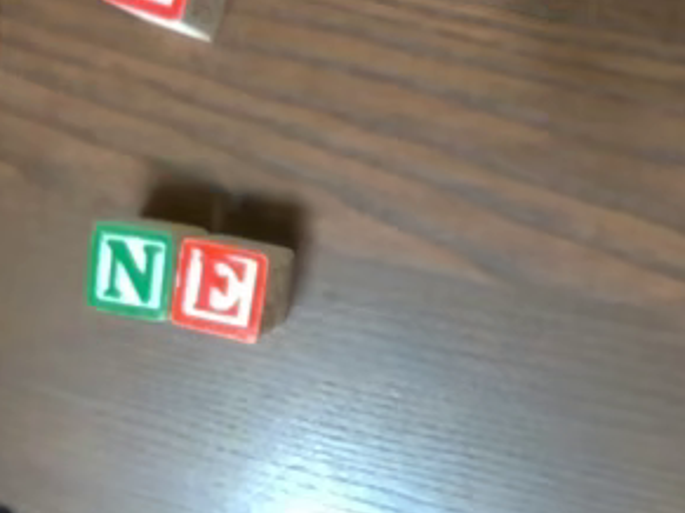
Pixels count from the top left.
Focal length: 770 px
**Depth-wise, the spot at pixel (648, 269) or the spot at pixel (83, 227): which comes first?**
The spot at pixel (648, 269).

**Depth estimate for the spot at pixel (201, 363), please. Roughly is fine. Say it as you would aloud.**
Eleven inches.

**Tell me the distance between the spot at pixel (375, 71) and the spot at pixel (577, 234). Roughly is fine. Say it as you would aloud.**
Four inches.

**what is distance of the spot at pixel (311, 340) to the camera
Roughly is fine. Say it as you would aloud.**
Eleven inches.

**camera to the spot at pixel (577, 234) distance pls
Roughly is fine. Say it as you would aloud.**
Ten inches.

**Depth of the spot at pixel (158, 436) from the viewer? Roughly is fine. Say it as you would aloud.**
Twelve inches.

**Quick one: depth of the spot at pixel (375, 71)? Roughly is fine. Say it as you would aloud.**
Ten inches.

